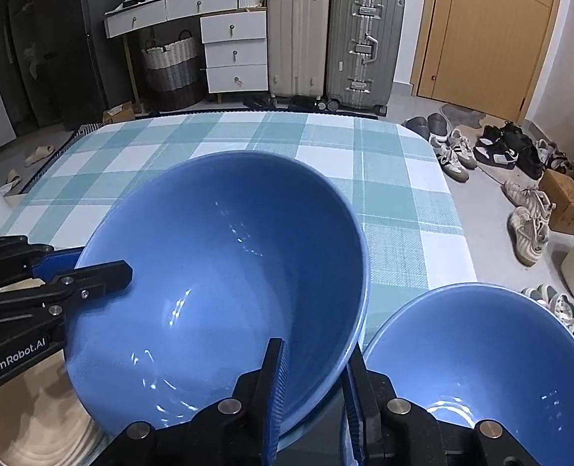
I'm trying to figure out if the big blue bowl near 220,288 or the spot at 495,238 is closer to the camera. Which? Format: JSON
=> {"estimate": "big blue bowl near 220,288"}
